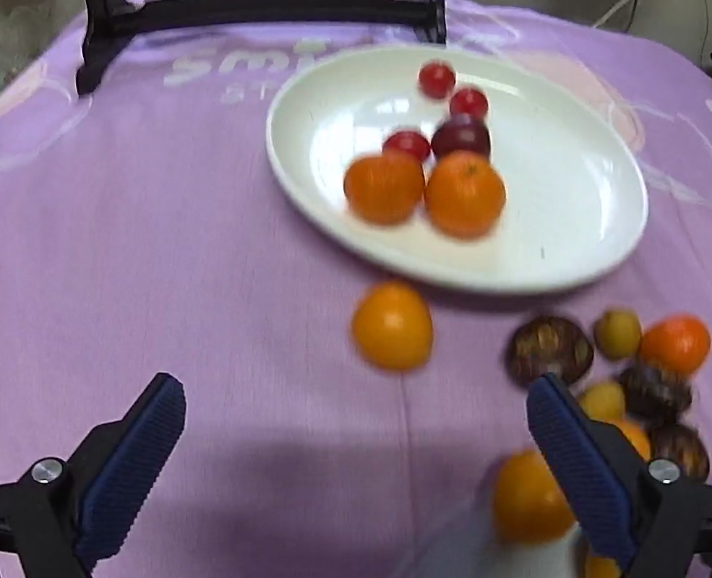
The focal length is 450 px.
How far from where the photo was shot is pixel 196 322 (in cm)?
21.1

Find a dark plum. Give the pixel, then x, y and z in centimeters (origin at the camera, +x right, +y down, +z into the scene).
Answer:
(461, 137), at (6.4, -9.1, 25.3)

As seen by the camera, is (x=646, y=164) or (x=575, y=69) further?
(x=575, y=69)

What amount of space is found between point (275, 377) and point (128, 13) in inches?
16.13

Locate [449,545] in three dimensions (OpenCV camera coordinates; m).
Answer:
(0.038, 0.106, 0.158)

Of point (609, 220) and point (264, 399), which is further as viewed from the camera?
point (609, 220)

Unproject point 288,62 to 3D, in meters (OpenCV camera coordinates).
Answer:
(-0.060, -0.201, 0.357)

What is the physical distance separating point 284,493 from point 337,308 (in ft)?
0.308

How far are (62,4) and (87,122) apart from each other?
36.49 inches

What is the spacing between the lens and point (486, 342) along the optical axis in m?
0.214

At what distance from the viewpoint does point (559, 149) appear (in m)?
0.304

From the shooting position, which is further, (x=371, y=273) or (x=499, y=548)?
(x=371, y=273)

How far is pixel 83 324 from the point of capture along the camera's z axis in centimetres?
20.3

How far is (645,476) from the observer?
0.067 meters

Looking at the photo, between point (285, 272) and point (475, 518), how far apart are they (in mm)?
152

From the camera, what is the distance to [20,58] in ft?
2.791

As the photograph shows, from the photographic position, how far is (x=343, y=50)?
376 millimetres

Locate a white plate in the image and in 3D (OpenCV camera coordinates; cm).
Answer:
(579, 246), at (13.5, -2.4, 24.4)

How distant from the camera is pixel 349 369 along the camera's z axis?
0.664ft
